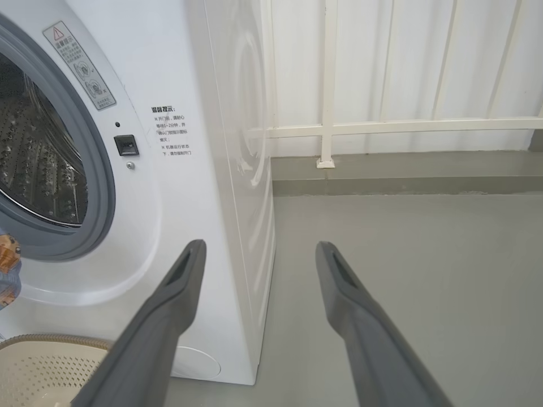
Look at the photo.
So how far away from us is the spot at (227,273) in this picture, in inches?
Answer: 13.2
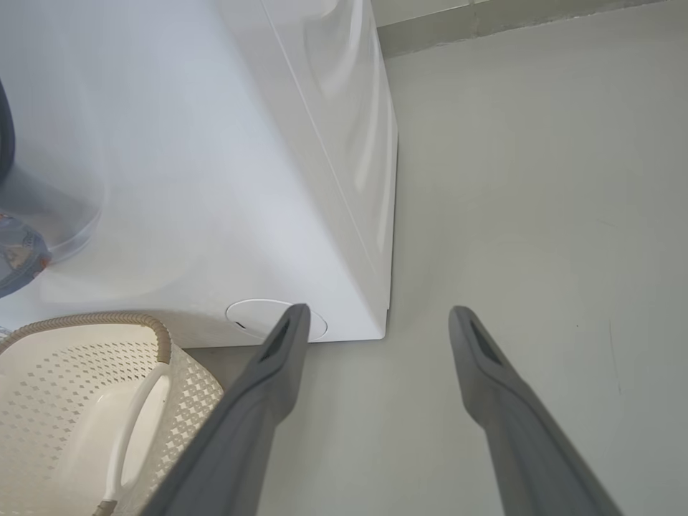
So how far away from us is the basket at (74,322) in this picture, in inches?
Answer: 16.0
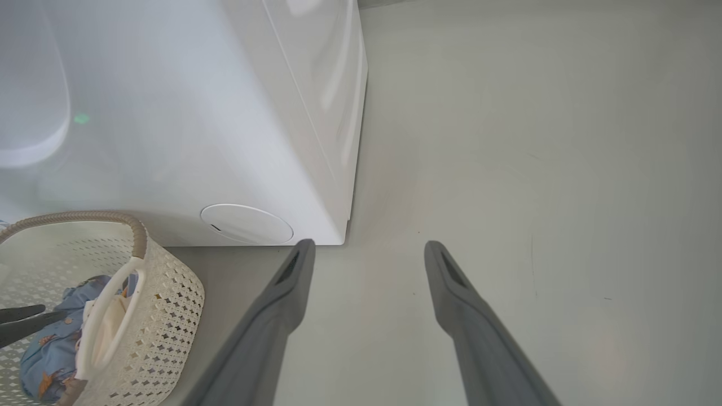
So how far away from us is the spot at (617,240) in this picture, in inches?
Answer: 12.5
